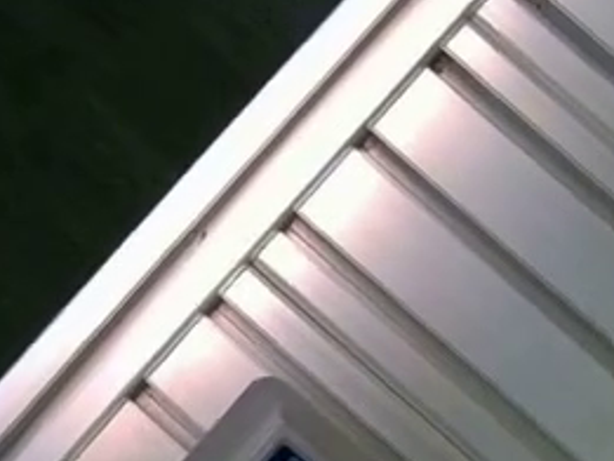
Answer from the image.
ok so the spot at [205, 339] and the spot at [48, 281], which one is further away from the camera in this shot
The spot at [48, 281] sits farther back.
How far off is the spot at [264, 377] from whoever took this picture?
About 31.6 cm from the camera.
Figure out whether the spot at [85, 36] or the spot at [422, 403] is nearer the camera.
That would be the spot at [422, 403].
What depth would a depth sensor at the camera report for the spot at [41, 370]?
The depth is 31.7 cm.
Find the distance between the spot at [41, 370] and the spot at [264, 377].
Somewhere around 7.8 cm.
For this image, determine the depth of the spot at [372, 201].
Somewhere near 33.3 cm.
